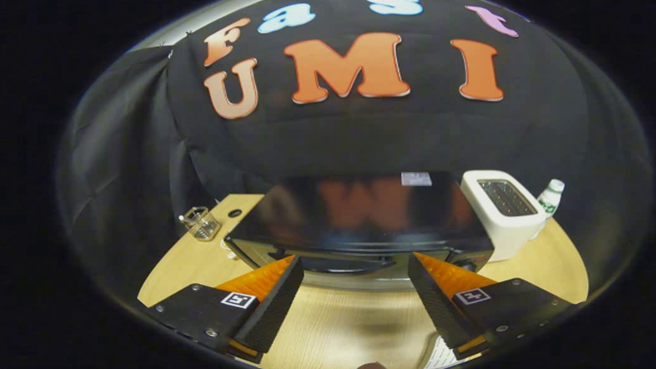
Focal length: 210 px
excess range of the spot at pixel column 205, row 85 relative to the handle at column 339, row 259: 0.382 m
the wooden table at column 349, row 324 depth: 0.272 m
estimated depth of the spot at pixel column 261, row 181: 0.836 m
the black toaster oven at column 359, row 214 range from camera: 0.285 m
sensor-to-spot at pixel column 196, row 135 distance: 0.797 m
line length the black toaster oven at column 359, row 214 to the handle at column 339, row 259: 0.081 m
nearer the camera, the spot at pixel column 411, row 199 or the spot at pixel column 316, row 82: The spot at pixel column 411, row 199
